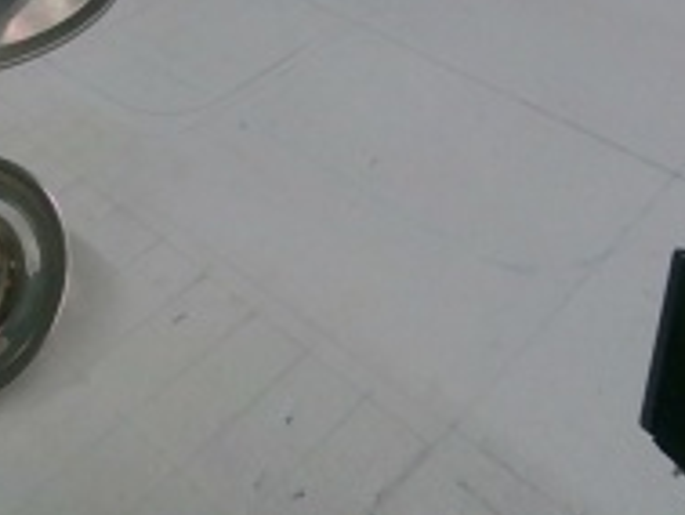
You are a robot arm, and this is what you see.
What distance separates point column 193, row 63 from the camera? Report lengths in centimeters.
29 cm.

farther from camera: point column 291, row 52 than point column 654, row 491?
Yep.

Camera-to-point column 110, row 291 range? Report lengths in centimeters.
22 cm.

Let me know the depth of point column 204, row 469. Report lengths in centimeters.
19 cm.

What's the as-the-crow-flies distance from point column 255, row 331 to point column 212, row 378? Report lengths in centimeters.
2 cm.

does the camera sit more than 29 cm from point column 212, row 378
Nope.

